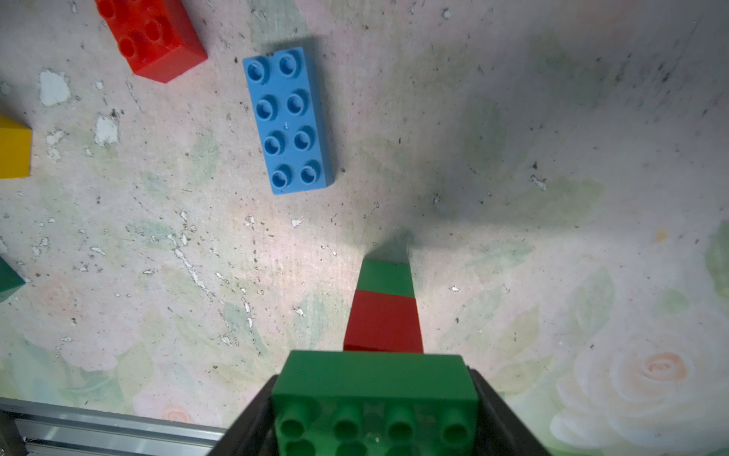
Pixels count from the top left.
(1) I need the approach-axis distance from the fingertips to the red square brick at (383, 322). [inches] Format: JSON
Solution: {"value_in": 1.0}
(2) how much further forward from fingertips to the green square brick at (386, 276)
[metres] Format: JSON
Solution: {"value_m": 0.064}
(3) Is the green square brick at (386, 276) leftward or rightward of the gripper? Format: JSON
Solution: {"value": "right"}
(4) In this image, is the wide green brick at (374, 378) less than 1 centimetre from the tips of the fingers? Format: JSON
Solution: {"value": false}
